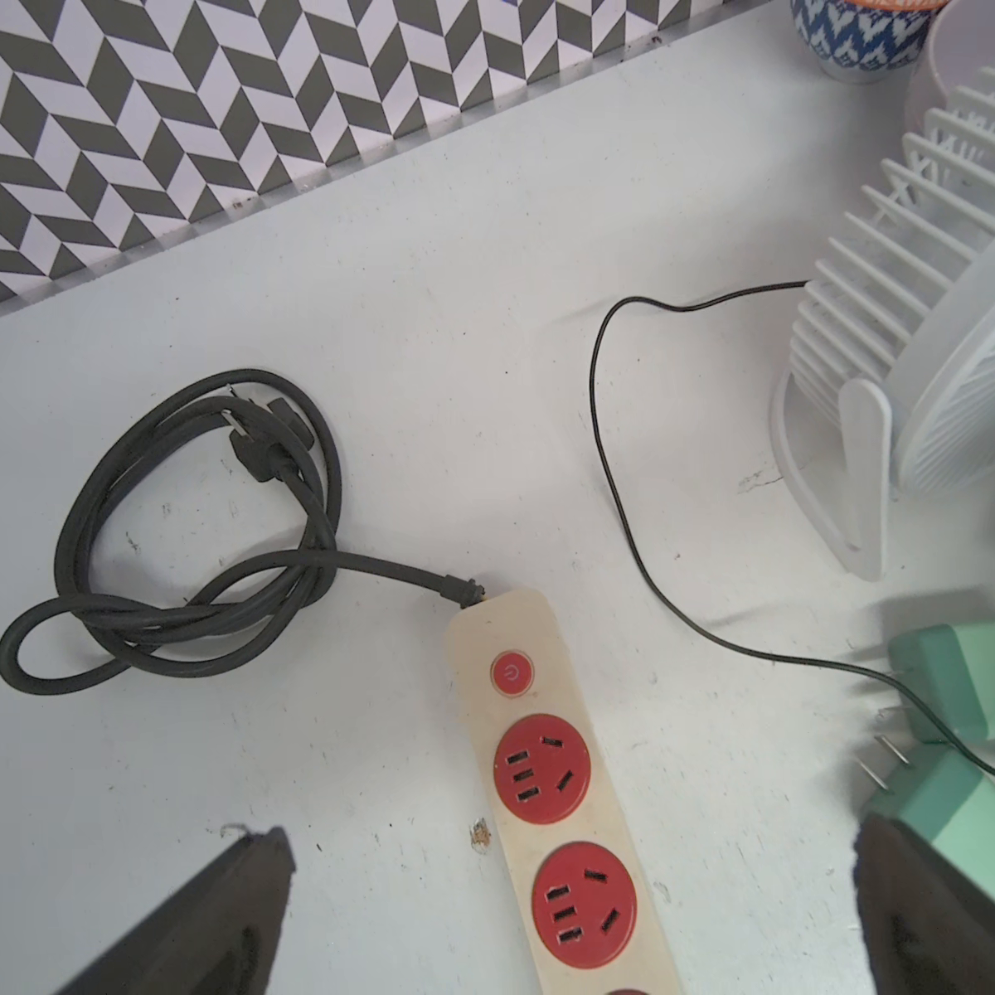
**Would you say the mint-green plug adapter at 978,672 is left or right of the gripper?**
right

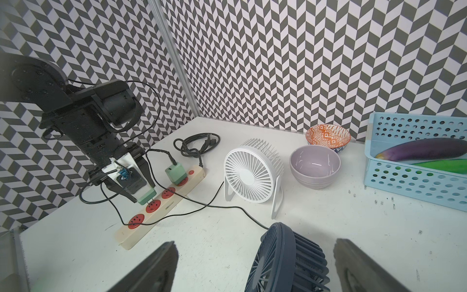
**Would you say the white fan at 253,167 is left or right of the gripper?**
right

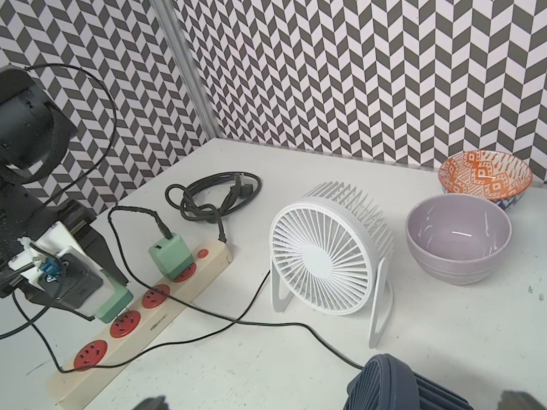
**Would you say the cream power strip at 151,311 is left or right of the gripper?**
left

